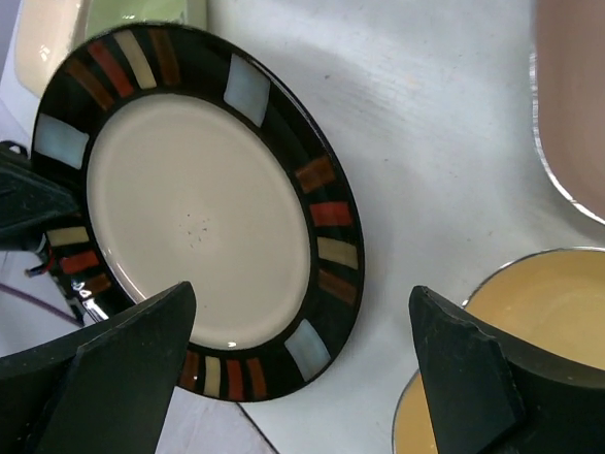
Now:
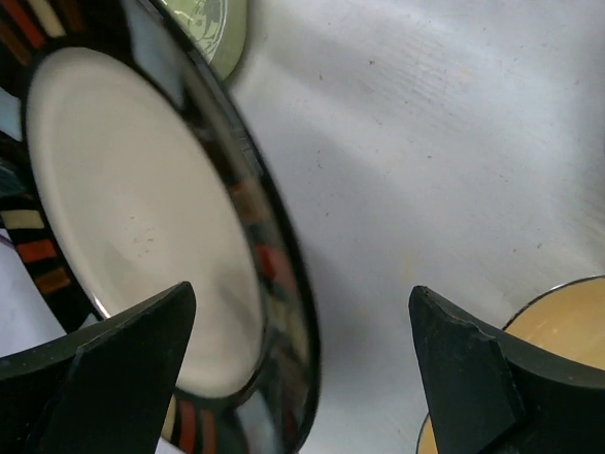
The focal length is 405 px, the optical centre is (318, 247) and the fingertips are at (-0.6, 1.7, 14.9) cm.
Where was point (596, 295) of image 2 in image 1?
[539, 271]
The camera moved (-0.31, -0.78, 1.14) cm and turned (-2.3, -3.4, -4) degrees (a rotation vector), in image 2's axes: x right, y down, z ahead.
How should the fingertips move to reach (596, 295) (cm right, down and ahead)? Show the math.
In image 1: (539, 271)
Lens distortion: small
Without the rotation = (539, 271) rotated by (2.3, 3.4, 4) degrees = (569, 272)
Shift in x = 569 - 596 = -27 px
Pixels from centre = 569 - 318 = 251 px
Depth = (focal length * move right - pixels from centre * move ahead) / shift = (405 * (-0.31) - 251 * 1.14) / (-27) = (-125.55 - 286.14) / (-27) = -411.69 / (-27) = 15.2 cm
Right of the camera = (x - centre x) * depth / focal length = (596 - 318) * 15.2 / 405 = 10.4 cm
Down from the camera = (y - centre y) * depth / focal length = (295 - 247) * 15.2 / 405 = 1.8 cm
From the fingertips = (right, down, depth) - fingertips = (10.4, 1.8, 15.2) - (-0.6, 1.7, 14.9) = (11.0, 0.1, 0.3) cm
Between the fingers? no
